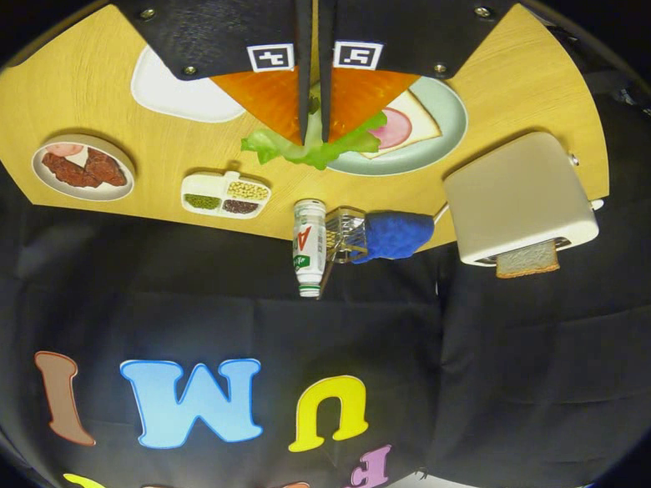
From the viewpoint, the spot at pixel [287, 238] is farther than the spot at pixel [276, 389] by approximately 14.9 centimetres.
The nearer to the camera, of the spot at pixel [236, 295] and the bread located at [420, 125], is the bread located at [420, 125].
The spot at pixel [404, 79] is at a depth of 8.1 centimetres.
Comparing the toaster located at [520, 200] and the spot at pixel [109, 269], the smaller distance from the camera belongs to the toaster located at [520, 200].
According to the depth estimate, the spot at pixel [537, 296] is 73.6 centimetres from the camera.
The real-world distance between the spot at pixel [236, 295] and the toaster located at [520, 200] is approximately 62.5 centimetres.
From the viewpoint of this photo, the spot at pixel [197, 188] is 42.4 centimetres away.
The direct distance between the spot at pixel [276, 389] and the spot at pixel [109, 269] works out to 54.3 centimetres.
